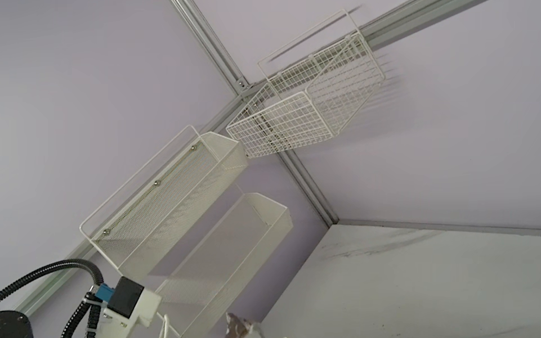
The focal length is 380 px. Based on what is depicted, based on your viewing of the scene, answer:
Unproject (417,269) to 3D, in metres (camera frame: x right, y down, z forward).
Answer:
(0.265, 0.174, 0.735)

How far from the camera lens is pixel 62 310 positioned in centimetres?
68.4

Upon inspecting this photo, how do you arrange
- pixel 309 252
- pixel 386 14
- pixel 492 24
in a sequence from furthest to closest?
pixel 309 252
pixel 386 14
pixel 492 24

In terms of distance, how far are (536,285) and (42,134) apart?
0.854 meters

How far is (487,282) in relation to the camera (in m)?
0.631

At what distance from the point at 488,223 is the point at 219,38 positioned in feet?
2.143

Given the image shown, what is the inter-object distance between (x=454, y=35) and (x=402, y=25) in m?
0.070

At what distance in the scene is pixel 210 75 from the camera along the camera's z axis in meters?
0.896

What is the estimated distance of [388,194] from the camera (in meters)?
0.863

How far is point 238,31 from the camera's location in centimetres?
82.2

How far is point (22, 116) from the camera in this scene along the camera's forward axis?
67.9 cm

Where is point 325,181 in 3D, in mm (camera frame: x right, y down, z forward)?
(133, 32, 996)

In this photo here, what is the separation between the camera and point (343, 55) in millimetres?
664

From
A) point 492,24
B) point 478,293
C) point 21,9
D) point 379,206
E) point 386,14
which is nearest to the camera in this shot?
point 492,24

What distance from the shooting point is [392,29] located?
1.896 ft

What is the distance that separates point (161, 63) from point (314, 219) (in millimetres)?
544

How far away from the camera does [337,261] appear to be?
0.892m

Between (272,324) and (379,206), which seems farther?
(379,206)

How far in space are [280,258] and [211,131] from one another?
0.347 m

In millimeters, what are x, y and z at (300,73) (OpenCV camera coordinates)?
(52, -171, 747)

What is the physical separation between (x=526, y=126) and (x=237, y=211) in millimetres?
556

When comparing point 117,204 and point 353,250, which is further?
point 353,250
